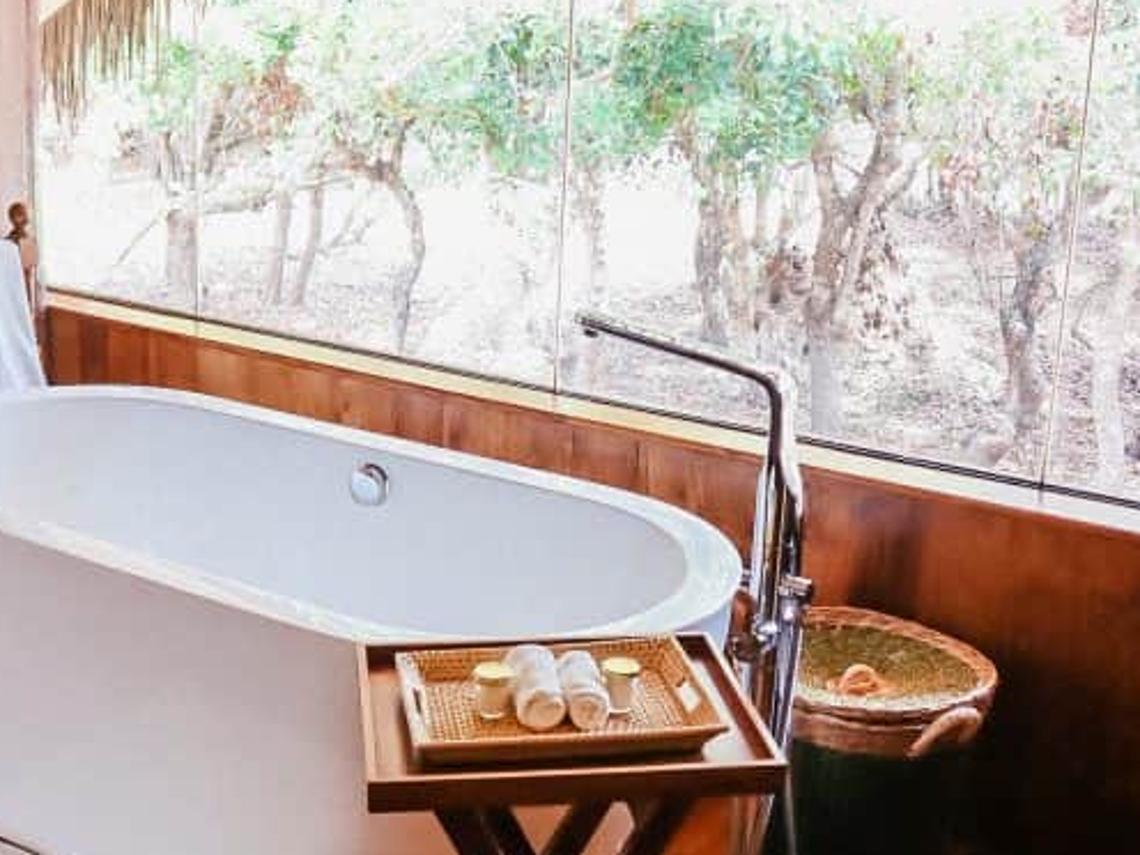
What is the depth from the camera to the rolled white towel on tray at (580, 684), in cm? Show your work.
Opposite edges: (575, 647), (593, 732)
Actual span parallel to the image plane ~ 10.3 cm
Span in the image = sqrt((593 - 575)**2 + (732 - 647)**2) = 87 px
Focal length ~ 1560 px
Distance from the camera = focal length * actual span / span in the image = 1560 * 10.3 / 87 = 184.7 cm
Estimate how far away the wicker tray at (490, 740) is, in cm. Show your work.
Opposite edges: (403, 717), (719, 700)
Actual span parallel to the image plane ~ 37.7 cm
Span in the image = sqrt((719 - 403)**2 + (717 - 700)**2) = 316 px
Distance from the camera = focal length * actual span / span in the image = 1560 * 37.7 / 316 = 186.1 cm
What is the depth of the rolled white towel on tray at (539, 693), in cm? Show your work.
Opposite edges: (527, 644), (544, 732)
Actual span parallel to the image plane ~ 10.5 cm
Span in the image = sqrt((544 - 527)**2 + (732 - 644)**2) = 90 px
Distance from the camera = focal length * actual span / span in the image = 1560 * 10.5 / 90 = 182.0 cm
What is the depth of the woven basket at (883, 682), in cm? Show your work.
Opposite edges: (796, 682), (999, 682)
Actual span parallel to the image plane ~ 35.1 cm
Span in the image = 999 - 796 = 203 px
Distance from the camera = focal length * actual span / span in the image = 1560 * 35.1 / 203 = 269.7 cm
